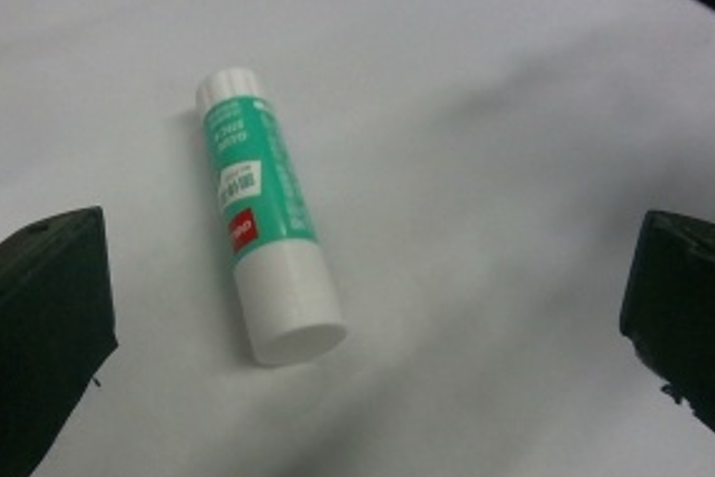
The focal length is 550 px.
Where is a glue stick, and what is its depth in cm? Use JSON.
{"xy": [292, 312], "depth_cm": 13.6}
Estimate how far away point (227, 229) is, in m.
0.158
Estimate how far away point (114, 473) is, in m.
0.127
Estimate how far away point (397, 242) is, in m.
0.187
